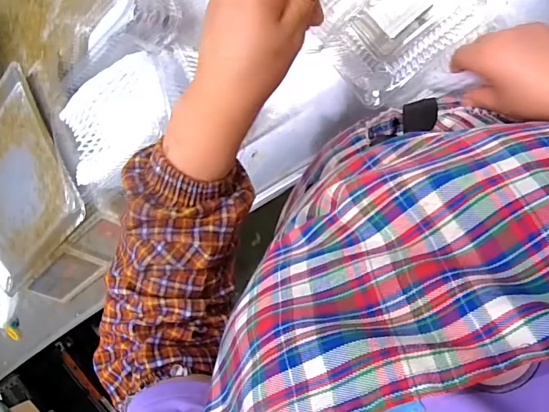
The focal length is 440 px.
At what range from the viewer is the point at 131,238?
12.07 inches

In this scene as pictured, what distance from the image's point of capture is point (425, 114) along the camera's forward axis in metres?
0.362

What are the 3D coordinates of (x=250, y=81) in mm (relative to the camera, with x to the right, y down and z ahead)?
(-16, -73, 253)

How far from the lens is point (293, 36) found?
26.0cm

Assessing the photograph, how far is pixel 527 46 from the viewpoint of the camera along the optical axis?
0.275 metres

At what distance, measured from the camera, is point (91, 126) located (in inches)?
19.01

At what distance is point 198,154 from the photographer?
272 mm

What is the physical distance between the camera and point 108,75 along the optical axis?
44.6 centimetres

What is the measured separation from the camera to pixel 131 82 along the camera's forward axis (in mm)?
450

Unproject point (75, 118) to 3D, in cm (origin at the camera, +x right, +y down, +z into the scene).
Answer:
(-24.1, -10.0, 47.6)

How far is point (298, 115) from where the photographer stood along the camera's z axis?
0.504 meters
